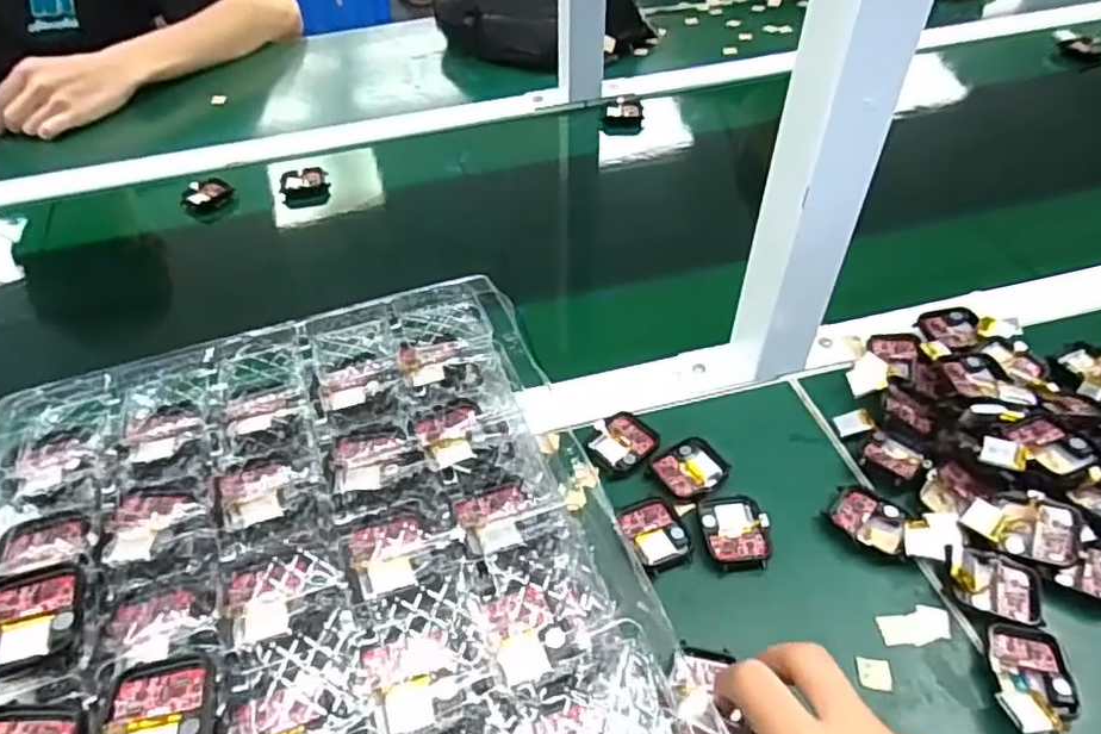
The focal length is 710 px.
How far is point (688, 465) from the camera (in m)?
0.443
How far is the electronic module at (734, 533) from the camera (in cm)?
41.4
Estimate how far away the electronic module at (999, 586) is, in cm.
38.4
